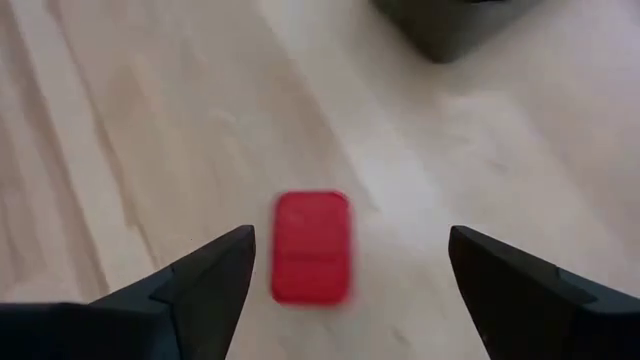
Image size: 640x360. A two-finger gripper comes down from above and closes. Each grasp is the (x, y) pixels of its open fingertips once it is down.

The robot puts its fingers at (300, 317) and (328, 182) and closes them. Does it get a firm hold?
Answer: Yes

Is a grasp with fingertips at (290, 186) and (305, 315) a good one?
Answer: Yes

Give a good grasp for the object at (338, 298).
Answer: [[266, 246], [371, 247]]

